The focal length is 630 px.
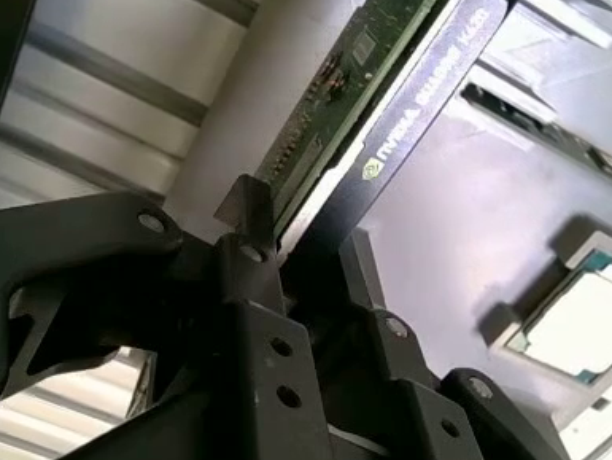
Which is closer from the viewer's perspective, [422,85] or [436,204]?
[422,85]

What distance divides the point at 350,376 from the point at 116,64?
149mm

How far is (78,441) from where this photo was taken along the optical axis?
305 mm

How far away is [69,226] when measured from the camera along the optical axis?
3.70 inches

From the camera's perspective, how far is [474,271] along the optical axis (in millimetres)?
256

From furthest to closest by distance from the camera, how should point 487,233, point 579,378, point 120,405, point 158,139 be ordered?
point 120,405 > point 579,378 > point 487,233 > point 158,139

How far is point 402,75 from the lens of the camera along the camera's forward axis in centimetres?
12.3

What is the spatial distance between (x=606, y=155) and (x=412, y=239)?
0.243 ft

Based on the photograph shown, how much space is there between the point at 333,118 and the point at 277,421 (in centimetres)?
7.9

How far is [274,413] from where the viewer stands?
0.076m

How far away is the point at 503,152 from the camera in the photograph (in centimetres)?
23.2

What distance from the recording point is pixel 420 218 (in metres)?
0.244

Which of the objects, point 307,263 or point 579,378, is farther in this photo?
point 579,378

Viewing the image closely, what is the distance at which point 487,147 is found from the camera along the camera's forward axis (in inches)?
9.11

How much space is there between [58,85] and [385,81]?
139mm

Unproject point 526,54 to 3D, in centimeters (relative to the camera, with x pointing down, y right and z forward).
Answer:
(-5.8, 7.3, 21.4)

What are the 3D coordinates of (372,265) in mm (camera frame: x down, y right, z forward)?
(8, 15, 146)

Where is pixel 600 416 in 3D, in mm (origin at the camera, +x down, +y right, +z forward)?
(91, 143, 311)

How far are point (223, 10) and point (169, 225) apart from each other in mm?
119

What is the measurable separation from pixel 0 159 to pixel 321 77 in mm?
138

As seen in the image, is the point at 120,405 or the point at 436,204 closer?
the point at 436,204

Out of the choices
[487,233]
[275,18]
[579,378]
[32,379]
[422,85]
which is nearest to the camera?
[32,379]

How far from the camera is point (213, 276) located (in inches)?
4.49
